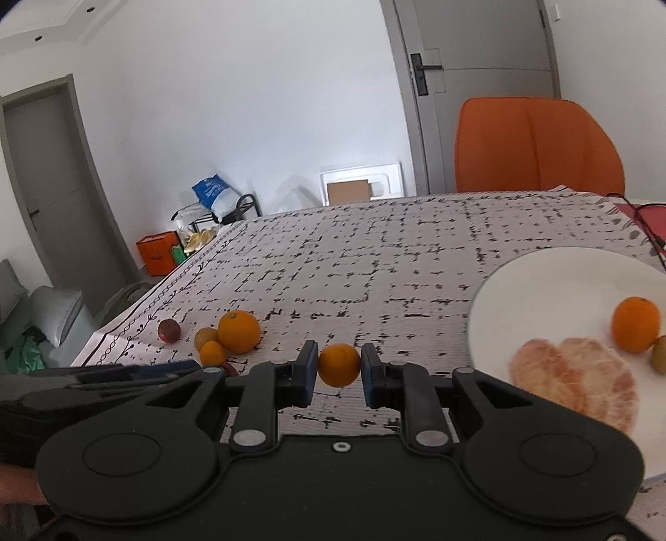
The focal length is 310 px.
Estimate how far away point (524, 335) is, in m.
0.189
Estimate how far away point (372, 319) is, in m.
0.258
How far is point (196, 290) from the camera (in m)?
0.375
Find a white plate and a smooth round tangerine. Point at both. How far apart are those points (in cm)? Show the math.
White plate: at (553, 294), depth: about 20.4 cm
Smooth round tangerine: at (338, 368), depth: about 12.2 cm
Difference in the image plane: about 17.0 cm
Depth difference = 20.4 - 12.2 = 8.2 cm
Straight-line distance = sqrt(difference in the image plane^2 + depth difference^2) = sqrt(17.0^2 + 8.2^2) = 18.9 cm
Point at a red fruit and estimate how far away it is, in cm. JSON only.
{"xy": [167, 329], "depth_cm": 27.7}
